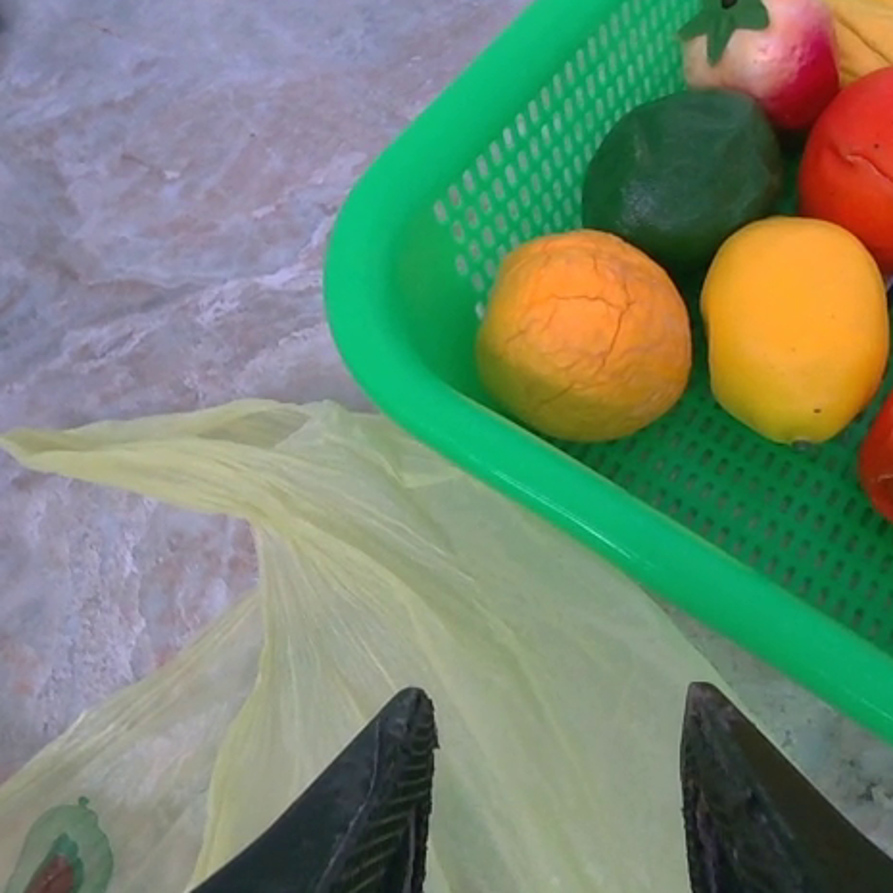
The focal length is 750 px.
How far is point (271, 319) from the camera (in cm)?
32.0
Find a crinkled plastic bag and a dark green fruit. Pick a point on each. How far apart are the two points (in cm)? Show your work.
Crinkled plastic bag: at (404, 575), depth ≈ 26.5 cm
Dark green fruit: at (684, 171), depth ≈ 26.1 cm
Offset across the image ≈ 17.2 cm
Depth offset = 26.5 - 26.1 = 0.4 cm
Straight-line distance = sqrt(offset across the image^2 + depth offset^2) = sqrt(17.2^2 + 0.4^2) = 17.2 cm
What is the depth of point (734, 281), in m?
0.252
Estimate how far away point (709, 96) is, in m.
0.271
